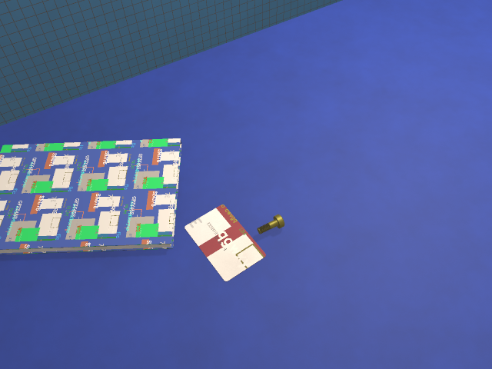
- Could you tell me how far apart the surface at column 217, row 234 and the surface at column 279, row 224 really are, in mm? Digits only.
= 71
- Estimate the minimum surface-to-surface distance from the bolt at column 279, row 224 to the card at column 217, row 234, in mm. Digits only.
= 9
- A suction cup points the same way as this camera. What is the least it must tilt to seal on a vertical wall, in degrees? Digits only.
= 52
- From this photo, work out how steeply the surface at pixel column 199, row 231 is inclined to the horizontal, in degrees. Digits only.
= 0
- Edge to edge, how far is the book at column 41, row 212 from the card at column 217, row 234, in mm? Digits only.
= 12
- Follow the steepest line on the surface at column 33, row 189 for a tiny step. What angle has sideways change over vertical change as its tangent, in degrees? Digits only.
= 90
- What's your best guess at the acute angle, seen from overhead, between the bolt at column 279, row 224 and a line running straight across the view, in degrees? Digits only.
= 29
